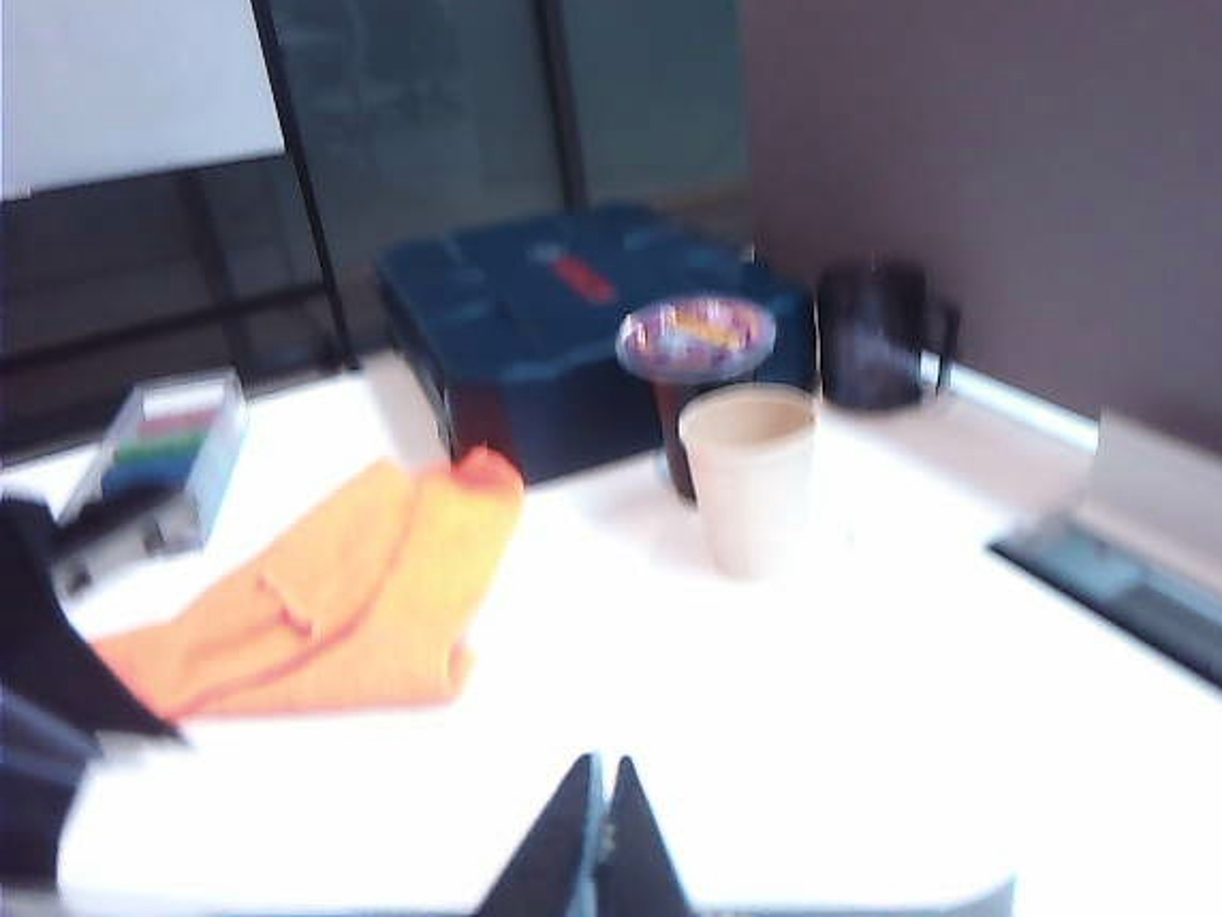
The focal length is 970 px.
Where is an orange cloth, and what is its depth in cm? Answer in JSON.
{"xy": [349, 616], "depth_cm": 53.0}
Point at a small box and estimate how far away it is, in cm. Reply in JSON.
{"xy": [505, 313], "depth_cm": 71.7}
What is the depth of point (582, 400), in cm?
64.0
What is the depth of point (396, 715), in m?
0.47
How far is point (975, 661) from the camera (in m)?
0.47
